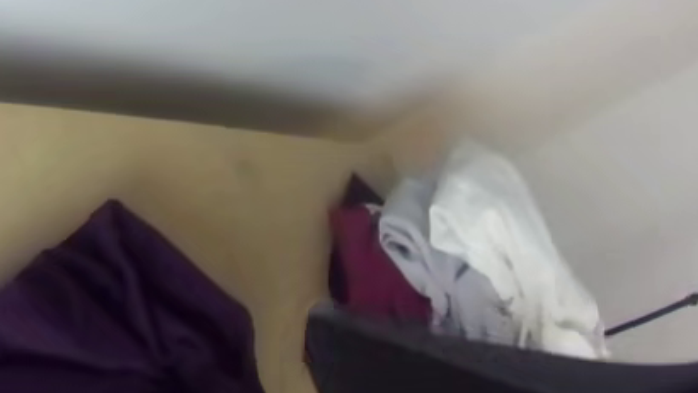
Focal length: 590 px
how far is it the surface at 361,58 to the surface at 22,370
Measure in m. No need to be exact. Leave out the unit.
0.63

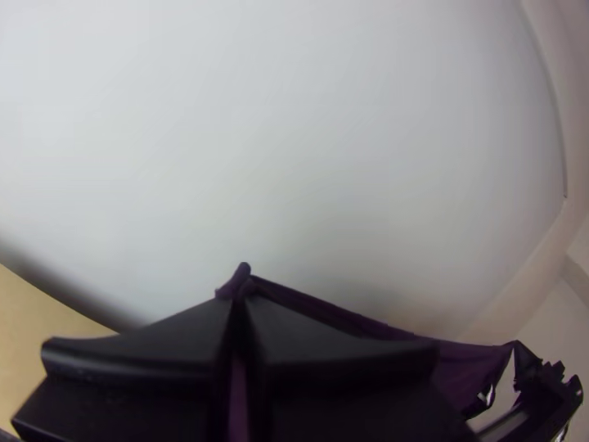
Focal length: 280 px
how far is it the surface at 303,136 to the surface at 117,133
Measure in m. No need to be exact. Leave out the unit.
0.31

